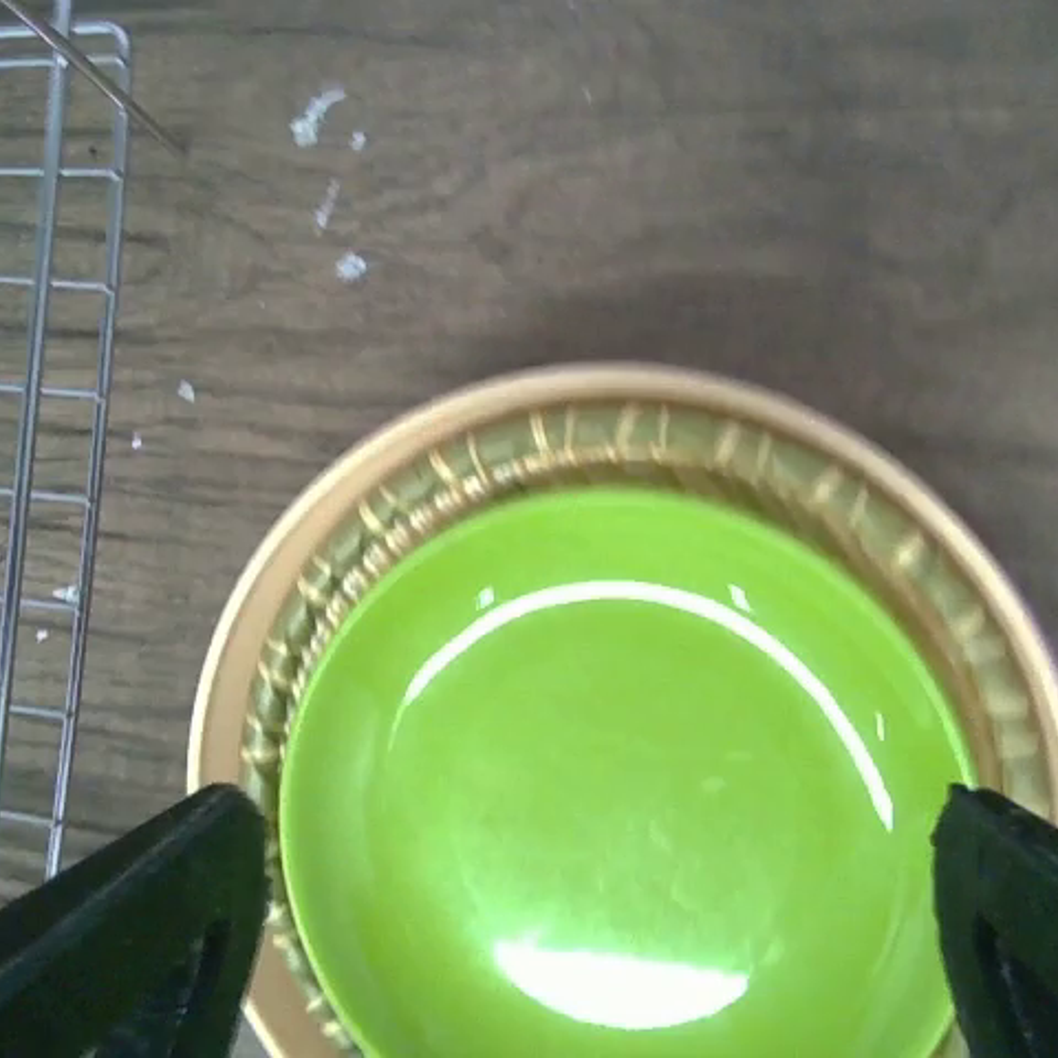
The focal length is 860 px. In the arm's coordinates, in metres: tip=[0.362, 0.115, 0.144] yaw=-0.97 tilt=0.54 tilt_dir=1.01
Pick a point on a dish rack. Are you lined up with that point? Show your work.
Dish rack: at (5, 148)
Where the gripper would land: (704, 702)
Offset right in the picture ≈ -0.226 m
Offset up in the picture ≈ 0.164 m
Picture right, in the arm's axes = (cos(yaw), sin(yaw)) = (cos(-0.97), sin(-0.97)) = (0.565, -0.825)
Picture up, in the arm's axes = (-sin(yaw), cos(yaw)) = (0.825, 0.565)
Move = offset right · picture right + offset up · picture up = -0.226 · (0.565, -0.825) + 0.164 · (0.825, 0.565) = (0.008, 0.279) m
Goal = tip + move = (0.362, 0.115) + (0.008, 0.279) = (0.370, 0.394) m
Distance to move = √(0.008² + 0.279²) = 0.279 m
Lined up (within 0.02 m)? 0.279 ≥ 0.02, so no
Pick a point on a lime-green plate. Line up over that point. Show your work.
Lime-green plate: at (622, 765)
Where the gripper would land: (704, 702)
Offset right in the picture ≈ -0.019 m
Offset up in the picture ≈ -0.016 m
Picture right, in the arm's axes = (cos(yaw), sin(yaw)) = (cos(-0.97), sin(-0.97)) = (0.565, -0.825)
Picture up, in the arm's axes = (-sin(yaw), cos(yaw)) = (0.825, 0.565)
Move = offset right · picture right + offset up · picture up = -0.019 · (0.565, -0.825) + (-0.016) · (0.825, 0.565) = (-0.024, 0.007) m
Goal = tip + move = (0.362, 0.115) + (-0.024, 0.007) = (0.338, 0.122) m
Distance to move = √((-0.024)² + 0.007²) = 0.025 m
Lined up already (within 0.02 m)? 0.025 ≥ 0.02, so no
